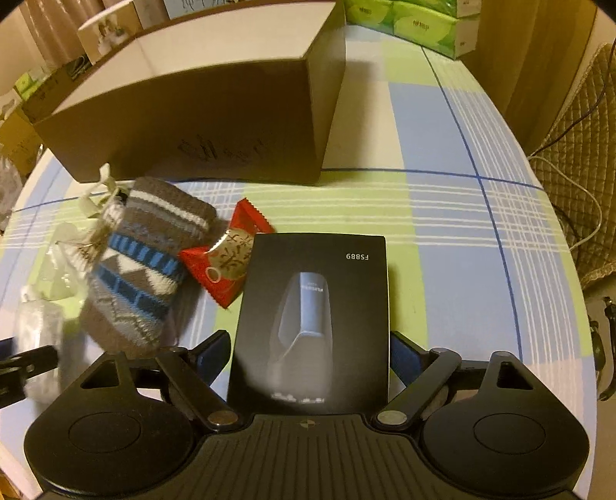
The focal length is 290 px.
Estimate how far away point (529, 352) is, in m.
0.16
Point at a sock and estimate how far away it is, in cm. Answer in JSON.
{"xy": [135, 278], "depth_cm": 17.4}
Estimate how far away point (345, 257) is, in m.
0.14
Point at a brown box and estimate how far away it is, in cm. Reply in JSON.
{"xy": [231, 90], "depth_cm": 16.1}
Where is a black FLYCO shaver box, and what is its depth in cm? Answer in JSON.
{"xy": [311, 351], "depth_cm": 12.0}
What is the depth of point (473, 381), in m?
0.08
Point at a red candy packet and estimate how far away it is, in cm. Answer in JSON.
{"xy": [219, 266], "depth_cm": 18.7}
